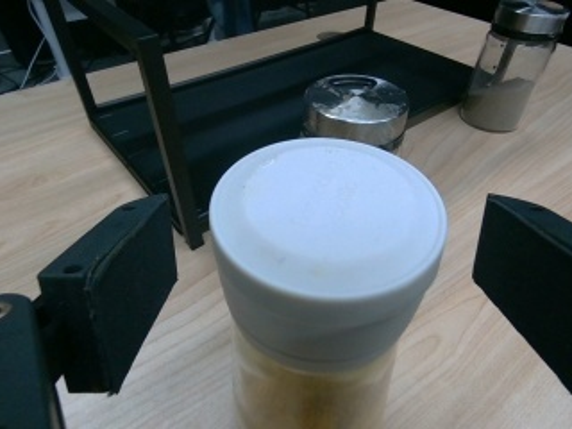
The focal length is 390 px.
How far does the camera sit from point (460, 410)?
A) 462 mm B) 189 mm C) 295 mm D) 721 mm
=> B)
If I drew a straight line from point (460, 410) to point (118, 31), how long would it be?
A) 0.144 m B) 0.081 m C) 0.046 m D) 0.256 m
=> D)
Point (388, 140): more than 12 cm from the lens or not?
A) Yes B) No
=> A)
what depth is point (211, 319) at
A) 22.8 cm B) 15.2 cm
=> A)
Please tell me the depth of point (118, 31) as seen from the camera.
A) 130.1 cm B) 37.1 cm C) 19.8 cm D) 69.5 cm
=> C)
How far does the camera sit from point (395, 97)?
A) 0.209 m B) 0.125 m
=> A)
